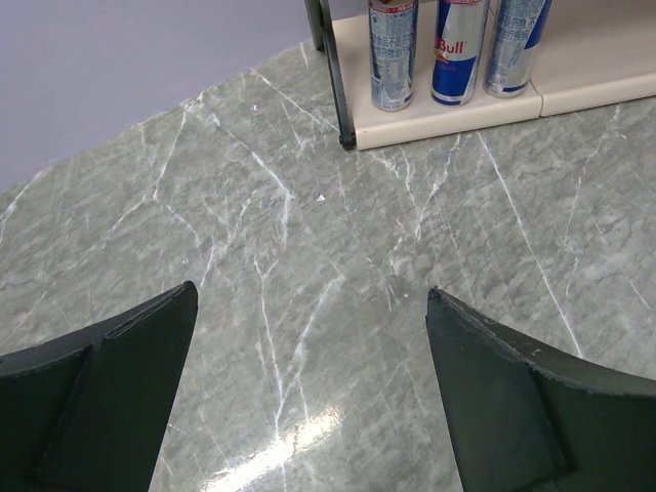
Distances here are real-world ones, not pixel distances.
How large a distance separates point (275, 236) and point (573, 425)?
42.4cm

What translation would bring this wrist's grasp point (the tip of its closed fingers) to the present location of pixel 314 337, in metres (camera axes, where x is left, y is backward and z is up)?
(0.007, -0.257, -0.072)

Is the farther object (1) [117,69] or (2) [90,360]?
(1) [117,69]

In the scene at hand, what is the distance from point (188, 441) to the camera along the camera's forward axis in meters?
0.38

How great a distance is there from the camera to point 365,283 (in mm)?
426

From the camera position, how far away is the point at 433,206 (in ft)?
1.51

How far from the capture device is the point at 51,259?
502mm

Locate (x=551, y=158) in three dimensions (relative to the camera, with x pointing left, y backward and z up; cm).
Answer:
(-26.5, -46.9, 10.6)

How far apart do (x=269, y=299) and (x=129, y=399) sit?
0.33 meters

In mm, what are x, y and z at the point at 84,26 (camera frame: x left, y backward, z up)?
(301, -494, 277)

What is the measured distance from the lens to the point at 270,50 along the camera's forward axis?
63.0 centimetres

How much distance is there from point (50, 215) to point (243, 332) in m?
0.34

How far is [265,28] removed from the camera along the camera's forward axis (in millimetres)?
602

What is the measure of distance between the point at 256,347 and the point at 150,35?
440 millimetres

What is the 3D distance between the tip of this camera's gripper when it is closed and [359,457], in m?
0.26

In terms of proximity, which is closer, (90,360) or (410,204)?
(90,360)

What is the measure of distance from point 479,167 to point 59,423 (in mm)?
482

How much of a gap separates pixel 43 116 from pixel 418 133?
0.51 metres

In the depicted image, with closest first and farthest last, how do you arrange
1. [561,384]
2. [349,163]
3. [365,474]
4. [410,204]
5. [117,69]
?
[561,384]
[365,474]
[410,204]
[349,163]
[117,69]

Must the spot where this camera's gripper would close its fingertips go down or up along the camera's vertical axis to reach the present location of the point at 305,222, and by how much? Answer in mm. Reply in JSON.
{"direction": "up", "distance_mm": 48}

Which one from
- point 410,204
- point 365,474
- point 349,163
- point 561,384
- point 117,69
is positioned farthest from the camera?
point 117,69

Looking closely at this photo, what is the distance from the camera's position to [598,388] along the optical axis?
60 millimetres

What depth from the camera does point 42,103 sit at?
20.91 inches

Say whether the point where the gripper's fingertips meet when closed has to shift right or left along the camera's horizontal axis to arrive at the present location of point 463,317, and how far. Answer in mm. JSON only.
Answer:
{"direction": "right", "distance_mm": 44}

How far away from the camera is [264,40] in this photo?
0.61 metres

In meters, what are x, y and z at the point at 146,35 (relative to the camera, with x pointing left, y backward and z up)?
(0.242, -0.532, 0.286)

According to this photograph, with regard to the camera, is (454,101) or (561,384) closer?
(561,384)
